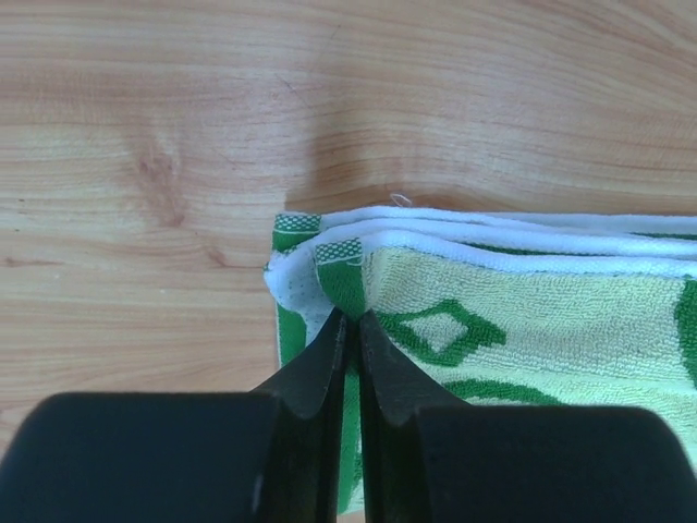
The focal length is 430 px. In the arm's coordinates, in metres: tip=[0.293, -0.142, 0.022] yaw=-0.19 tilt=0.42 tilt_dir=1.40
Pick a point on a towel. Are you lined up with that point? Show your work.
Towel: pixel (516, 307)
Spot straight below the gripper: (353, 303)
Offset right in the picture ~ 0.054 m
Offset up in the picture ~ 0.010 m
Picture right, in the arm's axes = (cos(yaw), sin(yaw)) = (cos(-0.19), sin(-0.19)) = (0.982, -0.189)
Picture up, in the arm's axes = (-sin(yaw), cos(yaw)) = (0.189, 0.982)
Move = offset right * picture right + offset up * picture up = 0.054 * (0.982, -0.189) + 0.010 * (0.189, 0.982) = (0.055, 0.000) m
Goal = tip + move = (0.293, -0.142) + (0.055, 0.000) = (0.348, -0.142) m
Length of the move = sqrt(0.055**2 + 0.000**2) = 0.055 m
Lined up (within 0.02 m)? 0.055 >= 0.02, so no
